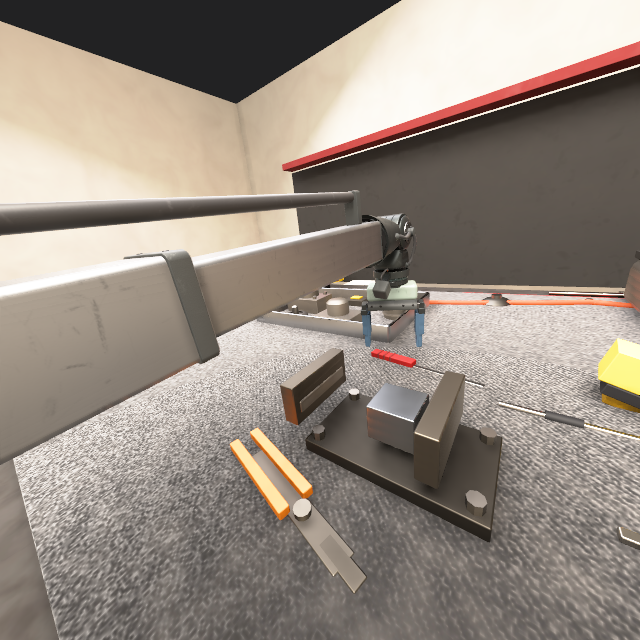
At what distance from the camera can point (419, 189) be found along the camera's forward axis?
52.11 inches

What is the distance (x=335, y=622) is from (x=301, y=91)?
11.265ft

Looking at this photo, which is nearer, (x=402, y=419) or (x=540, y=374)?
(x=402, y=419)

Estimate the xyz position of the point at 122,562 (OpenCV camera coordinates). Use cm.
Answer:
(-19.5, 24.0, 26.0)

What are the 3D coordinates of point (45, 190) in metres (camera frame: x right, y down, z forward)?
(-2.035, -0.960, 1.951)

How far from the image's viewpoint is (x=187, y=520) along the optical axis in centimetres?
29.3

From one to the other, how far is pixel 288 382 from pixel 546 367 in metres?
0.484

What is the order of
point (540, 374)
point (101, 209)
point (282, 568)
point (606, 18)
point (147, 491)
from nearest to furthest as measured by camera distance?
point (101, 209) → point (282, 568) → point (147, 491) → point (540, 374) → point (606, 18)

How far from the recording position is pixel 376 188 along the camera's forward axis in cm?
144.7

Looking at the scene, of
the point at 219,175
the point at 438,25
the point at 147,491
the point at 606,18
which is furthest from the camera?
the point at 219,175

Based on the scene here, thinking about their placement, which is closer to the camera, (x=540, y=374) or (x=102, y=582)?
(x=102, y=582)

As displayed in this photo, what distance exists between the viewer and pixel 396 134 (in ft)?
3.996

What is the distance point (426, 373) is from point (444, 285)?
2.103 m

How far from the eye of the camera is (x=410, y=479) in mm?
291

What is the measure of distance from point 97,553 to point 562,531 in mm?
456

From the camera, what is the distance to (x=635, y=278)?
69.5cm

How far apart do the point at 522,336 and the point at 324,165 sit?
56.62 inches

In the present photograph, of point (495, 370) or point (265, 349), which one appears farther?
point (265, 349)

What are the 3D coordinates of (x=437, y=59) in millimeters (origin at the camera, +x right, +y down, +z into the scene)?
(851, -1886, 1906)

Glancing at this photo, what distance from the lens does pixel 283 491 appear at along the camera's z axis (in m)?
0.312

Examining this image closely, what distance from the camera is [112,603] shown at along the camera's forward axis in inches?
9.06

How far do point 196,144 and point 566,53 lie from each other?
303.3 cm

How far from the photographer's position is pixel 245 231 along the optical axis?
3.376 meters
